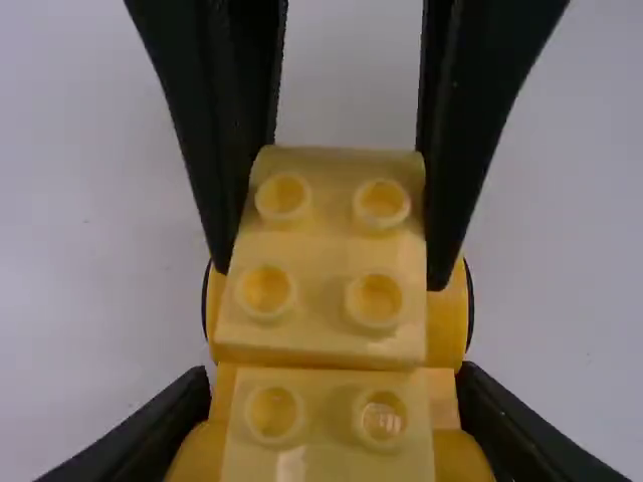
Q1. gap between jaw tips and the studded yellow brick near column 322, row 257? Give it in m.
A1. 0.044

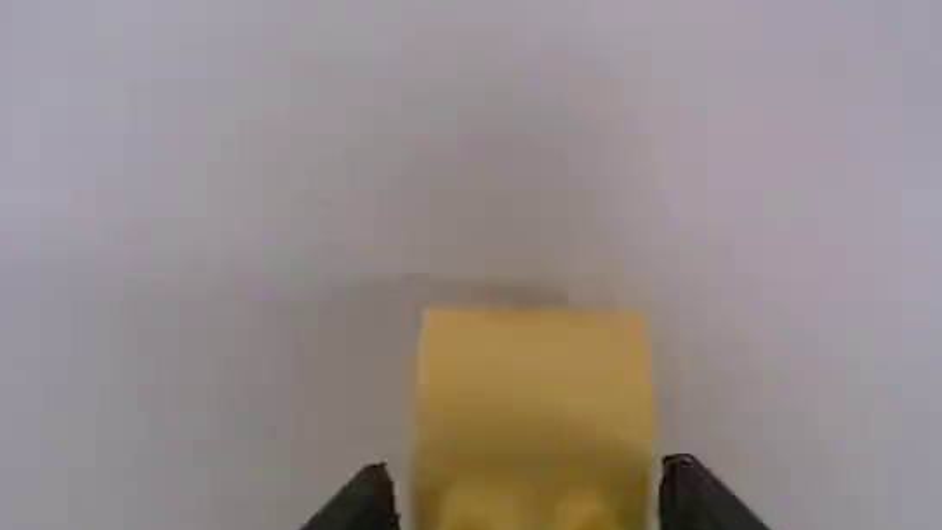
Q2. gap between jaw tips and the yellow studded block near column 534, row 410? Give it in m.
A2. 0.020

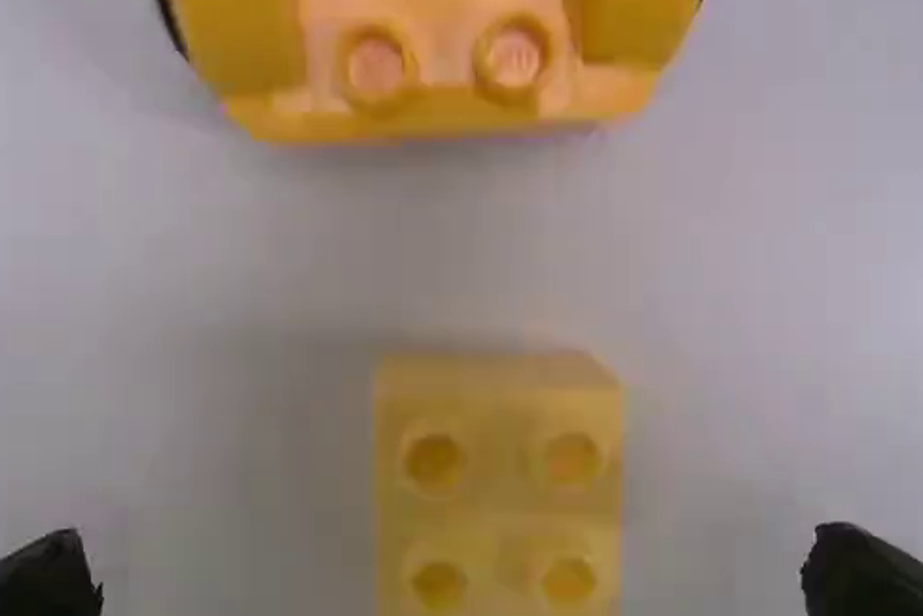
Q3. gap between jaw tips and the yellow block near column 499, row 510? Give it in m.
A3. 0.010

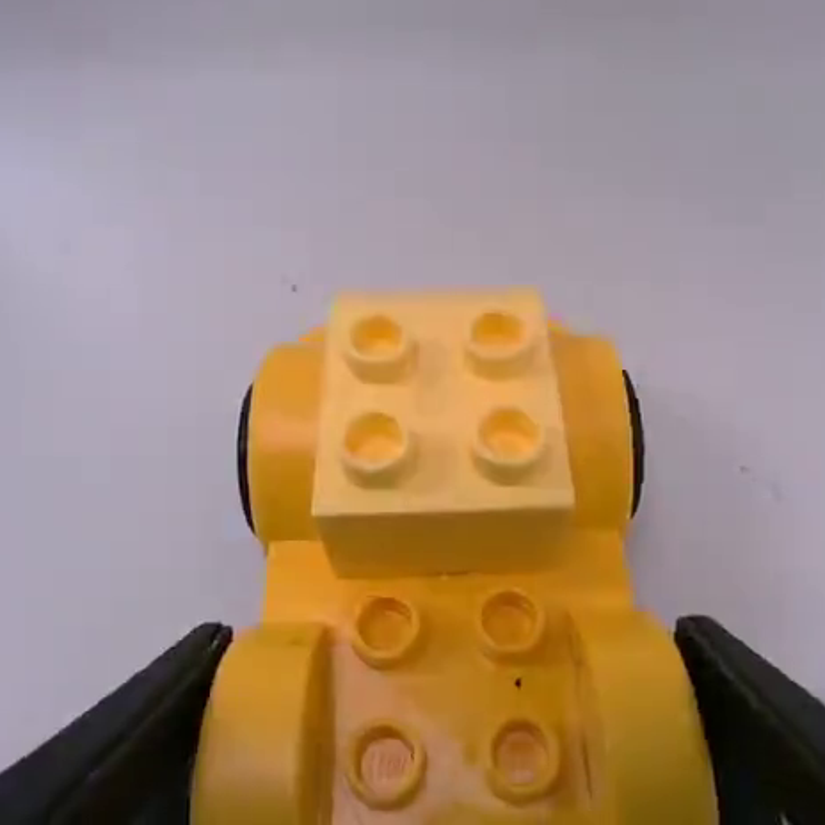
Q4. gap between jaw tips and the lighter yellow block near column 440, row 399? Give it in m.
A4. 0.037

